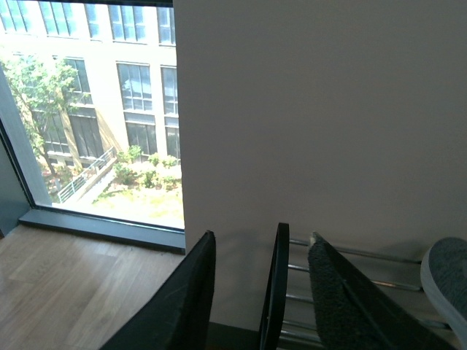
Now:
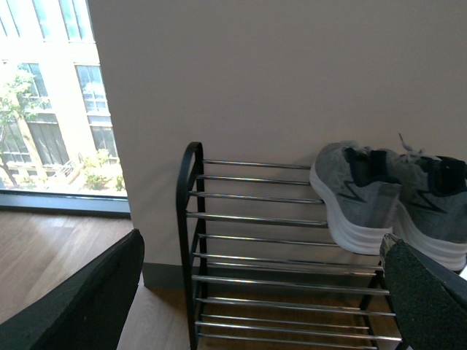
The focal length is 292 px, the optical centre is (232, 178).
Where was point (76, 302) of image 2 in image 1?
on the gripper
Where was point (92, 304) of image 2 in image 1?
on the gripper
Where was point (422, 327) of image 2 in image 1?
on the gripper
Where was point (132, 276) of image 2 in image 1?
on the gripper
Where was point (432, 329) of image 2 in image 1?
on the gripper
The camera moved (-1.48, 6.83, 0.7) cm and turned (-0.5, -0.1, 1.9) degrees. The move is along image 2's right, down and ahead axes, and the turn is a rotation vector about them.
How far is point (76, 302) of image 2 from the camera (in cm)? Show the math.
Same point in image 1: it moves with the camera, so can't triangulate
Estimated depth ≈ 6.6 cm
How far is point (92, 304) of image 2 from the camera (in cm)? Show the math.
Same point in image 1: it moves with the camera, so can't triangulate
Estimated depth ≈ 7.0 cm
